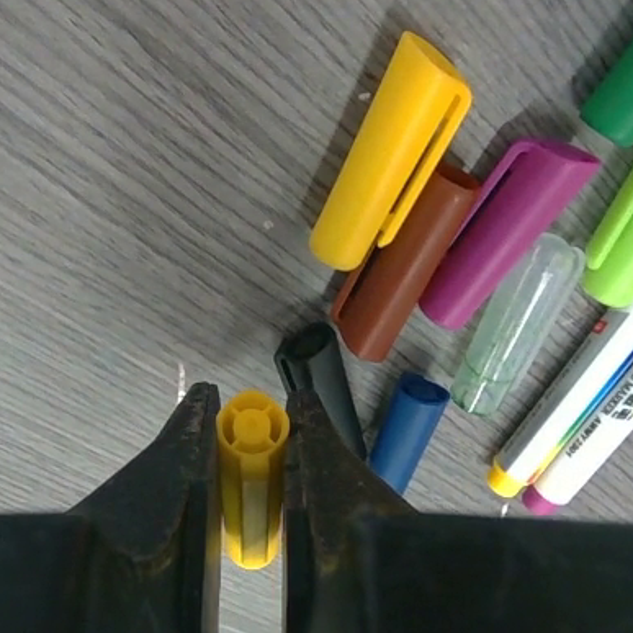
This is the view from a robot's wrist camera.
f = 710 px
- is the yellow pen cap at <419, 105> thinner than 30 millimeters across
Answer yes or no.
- yes
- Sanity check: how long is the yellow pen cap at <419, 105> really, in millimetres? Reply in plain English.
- It's 41 millimeters long.
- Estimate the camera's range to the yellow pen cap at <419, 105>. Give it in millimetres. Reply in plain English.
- It's roughly 113 millimeters from the lens.
